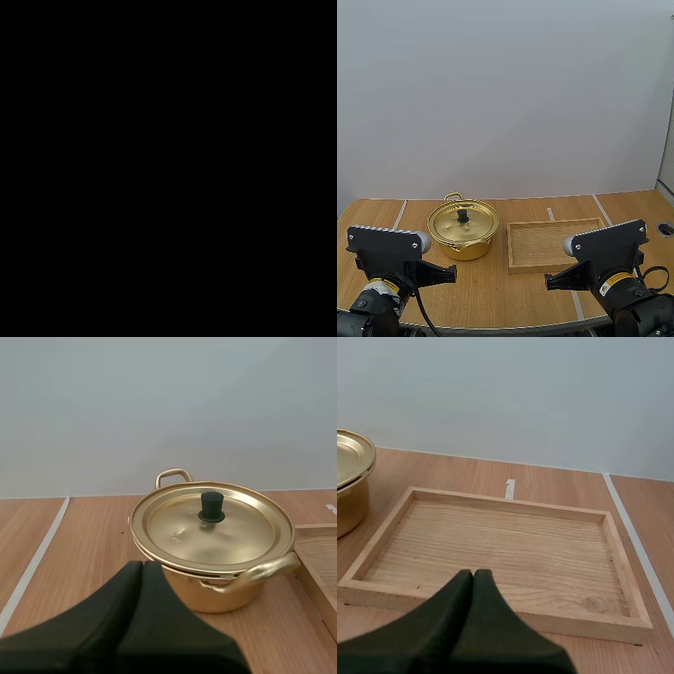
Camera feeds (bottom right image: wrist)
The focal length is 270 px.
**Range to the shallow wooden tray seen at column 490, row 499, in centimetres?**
Its depth is about 34.6 cm.

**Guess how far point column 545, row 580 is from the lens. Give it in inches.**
Roughly 10.6 in from the viewpoint.

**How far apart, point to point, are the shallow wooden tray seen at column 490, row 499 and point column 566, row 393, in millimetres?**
approx 208 mm

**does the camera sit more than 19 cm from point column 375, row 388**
yes

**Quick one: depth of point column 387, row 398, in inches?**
The depth is 17.4 in.

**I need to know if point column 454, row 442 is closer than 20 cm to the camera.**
no

